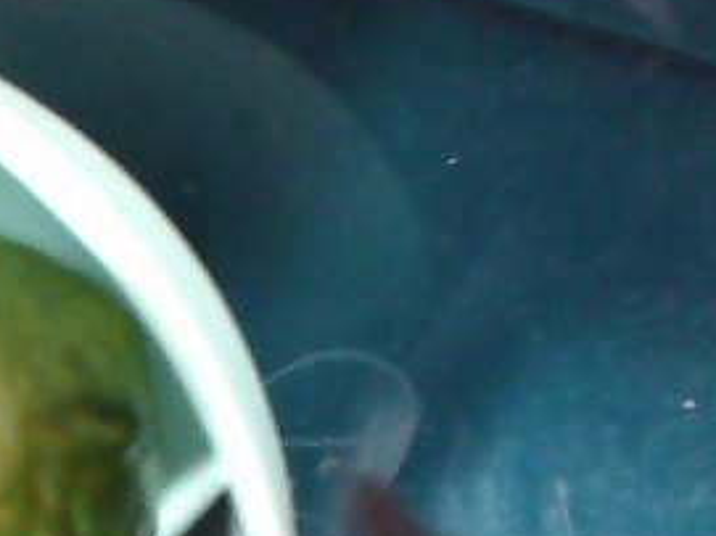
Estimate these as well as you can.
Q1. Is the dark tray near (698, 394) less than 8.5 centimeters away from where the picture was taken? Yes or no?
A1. No.

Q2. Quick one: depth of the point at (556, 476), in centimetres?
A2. The camera is separated from the point at (556, 476) by 14.7 centimeters.

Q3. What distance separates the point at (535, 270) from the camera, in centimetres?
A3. The depth of the point at (535, 270) is 14.2 centimeters.

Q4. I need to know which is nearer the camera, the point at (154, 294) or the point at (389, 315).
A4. Looking at the point at (154, 294) and the point at (389, 315), the camera sits closer to the point at (154, 294).

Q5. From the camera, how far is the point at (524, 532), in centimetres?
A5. The camera is separated from the point at (524, 532) by 14.9 centimeters.

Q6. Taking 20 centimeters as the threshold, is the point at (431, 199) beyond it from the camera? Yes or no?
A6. No.

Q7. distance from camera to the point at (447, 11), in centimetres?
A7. The point at (447, 11) sits 13.6 centimeters from the camera.

